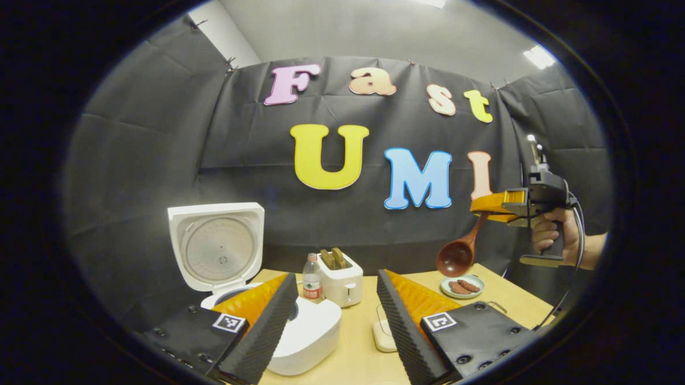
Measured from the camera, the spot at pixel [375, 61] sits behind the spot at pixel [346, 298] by 27.5 cm.
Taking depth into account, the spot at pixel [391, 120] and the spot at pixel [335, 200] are 54.5 cm apart.
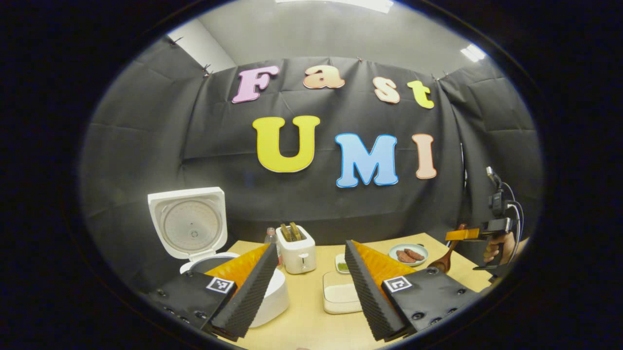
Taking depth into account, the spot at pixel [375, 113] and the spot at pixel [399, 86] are 37.9 cm apart.
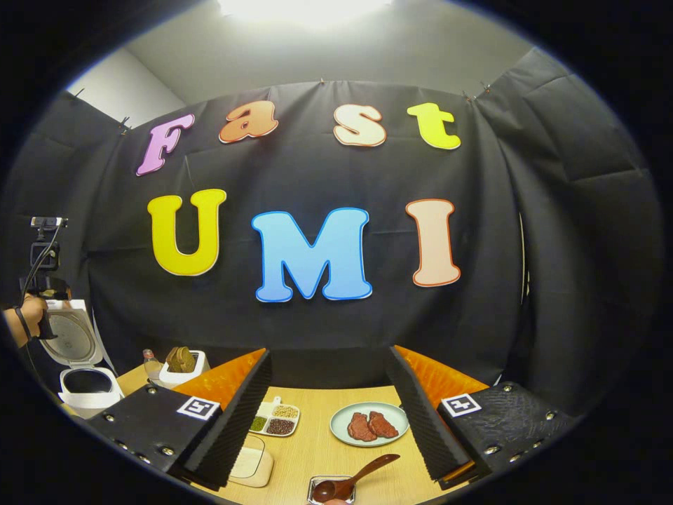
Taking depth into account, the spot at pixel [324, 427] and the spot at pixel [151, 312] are 74.6 cm apart.
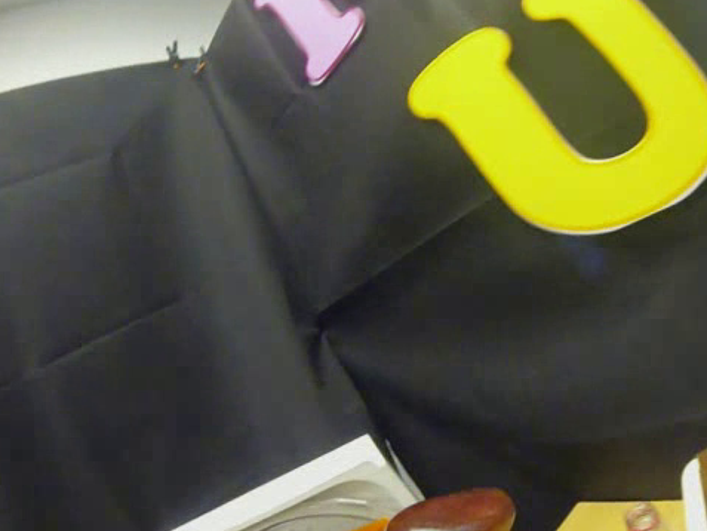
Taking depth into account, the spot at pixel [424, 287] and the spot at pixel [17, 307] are 80.1 cm apart.
